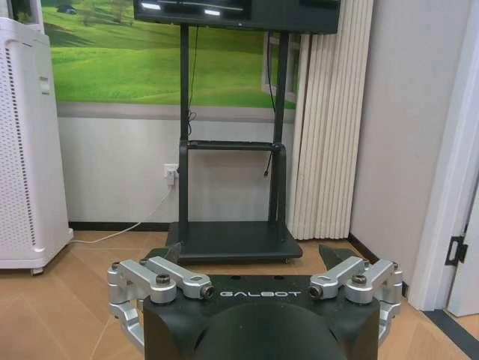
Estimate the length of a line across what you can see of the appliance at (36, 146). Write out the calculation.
Real span ≈ 102.6 cm
Edge pixels: (36, 31), (36, 273)
Span in the image = 273 − 31 = 242 px
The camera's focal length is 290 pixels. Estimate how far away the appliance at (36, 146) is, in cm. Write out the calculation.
Depth = focal length × real span / span in the image = 290 × 102.6 / 242 = 123.0 cm
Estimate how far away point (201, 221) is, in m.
1.788
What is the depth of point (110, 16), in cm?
151.0
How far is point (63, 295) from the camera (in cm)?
119.3
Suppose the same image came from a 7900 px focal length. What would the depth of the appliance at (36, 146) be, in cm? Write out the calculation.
Depth = focal length × real span / span in the image = 7900 × 102.6 / 242 = 3349.3 cm
